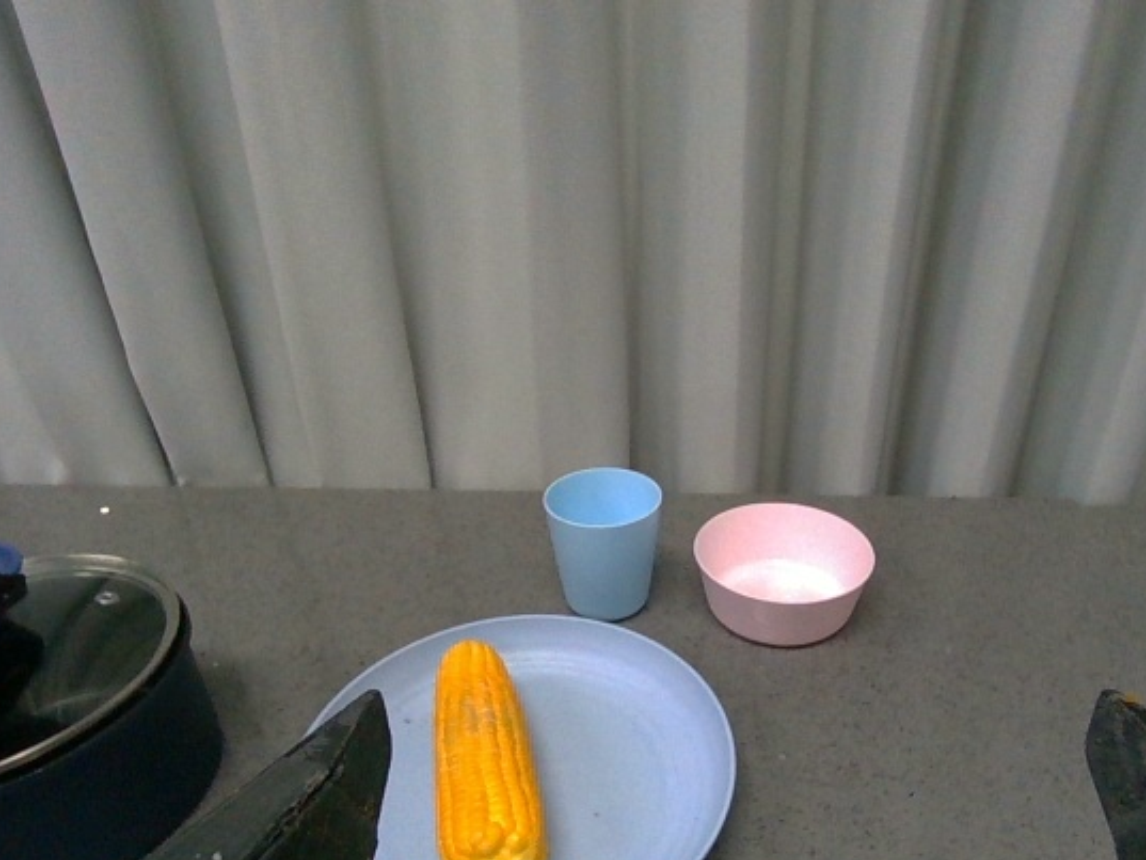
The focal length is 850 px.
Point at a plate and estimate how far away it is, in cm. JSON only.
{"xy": [632, 737], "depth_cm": 47.3}
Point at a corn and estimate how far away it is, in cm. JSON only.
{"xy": [489, 811], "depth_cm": 37.5}
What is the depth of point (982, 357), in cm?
67.3
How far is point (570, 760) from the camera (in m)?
0.46
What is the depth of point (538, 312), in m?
0.64
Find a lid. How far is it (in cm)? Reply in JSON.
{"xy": [116, 649], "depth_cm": 44.7}
